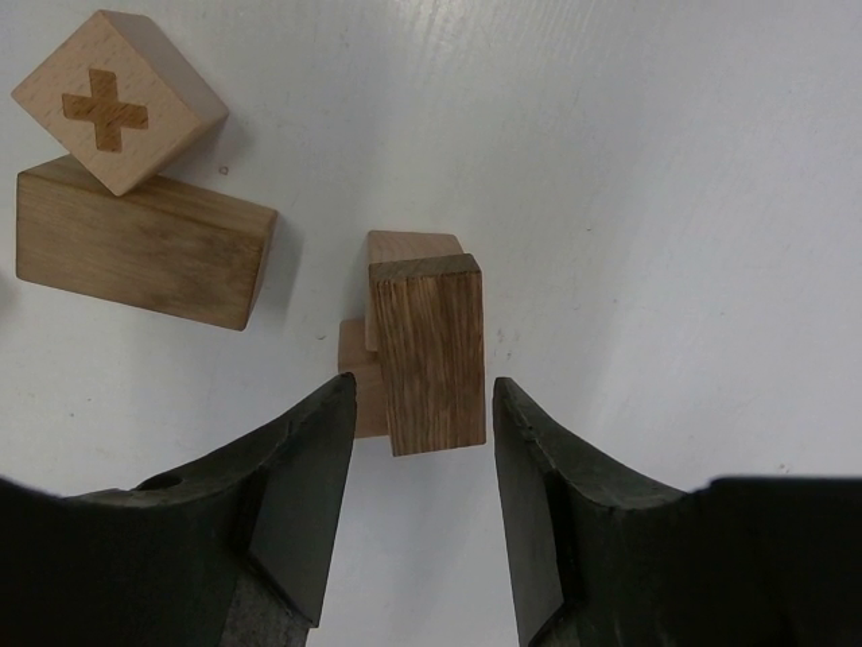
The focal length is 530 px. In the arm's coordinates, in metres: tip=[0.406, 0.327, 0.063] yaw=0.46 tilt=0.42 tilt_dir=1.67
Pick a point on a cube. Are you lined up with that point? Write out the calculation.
Cube: pixel (117, 95)
Spot straight below the gripper: (422, 384)
Offset right in the image ≈ -0.067 m
Offset up in the image ≈ 0.076 m
Image right, in the arm's axes = (cos(yaw), sin(yaw)) = (cos(0.46), sin(0.46)) = (0.896, 0.444)
Image up, in the arm's axes = (-sin(yaw), cos(yaw)) = (-0.444, 0.896)
Move = offset right × image right + offset up × image up = -0.067 × (0.896, 0.444) + 0.076 × (-0.444, 0.896) = (-0.094, 0.038) m
Goal = tip + move = (0.406, 0.327) + (-0.094, 0.038) = (0.312, 0.365) m
Length of the move = √((-0.094)² + 0.038²) = 0.101 m
Lined up (within 0.02 m)? 0.101 ≥ 0.02, so no
